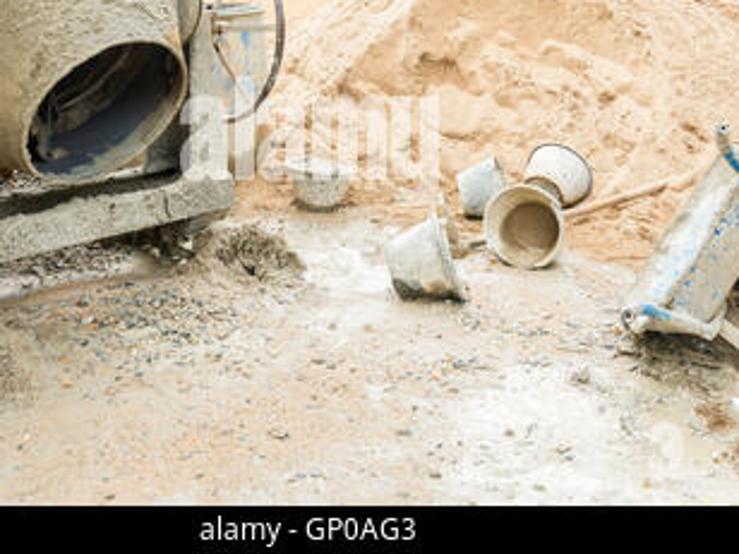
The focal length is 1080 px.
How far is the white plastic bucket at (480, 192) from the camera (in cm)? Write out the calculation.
Opposite edges: (480, 162), (480, 218)
True size: about 30.1 cm
Size in pixels = 218 - 162 = 56 px
Depth = focal length * true size / size in pixels = 1080 * 30.1 / 56 = 580.5 cm
